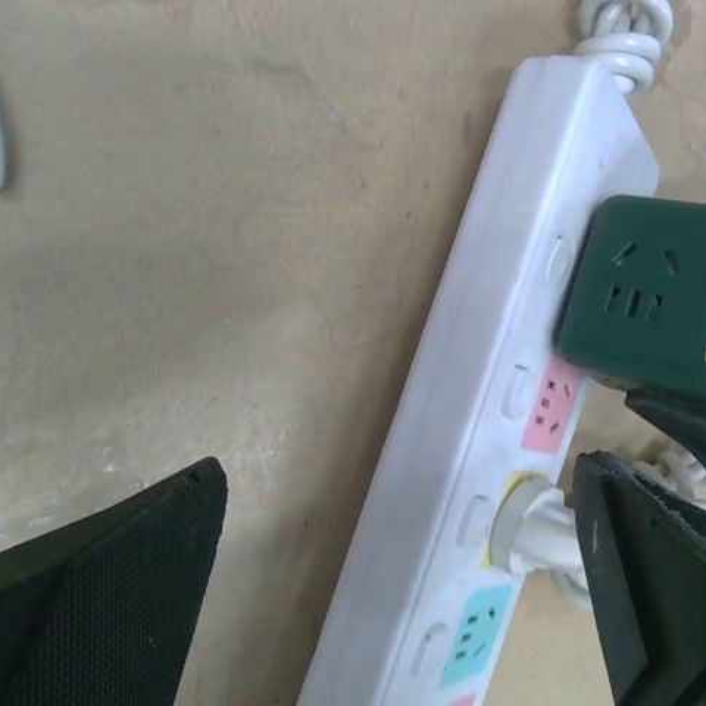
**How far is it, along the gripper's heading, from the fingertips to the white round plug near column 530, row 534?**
Still 1.1 cm.

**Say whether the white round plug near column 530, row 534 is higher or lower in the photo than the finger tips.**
In the photo, the white round plug near column 530, row 534 appears lower than the finger tips.

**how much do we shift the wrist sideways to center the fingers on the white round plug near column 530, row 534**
For the white round plug near column 530, row 534: 3.6 cm right.

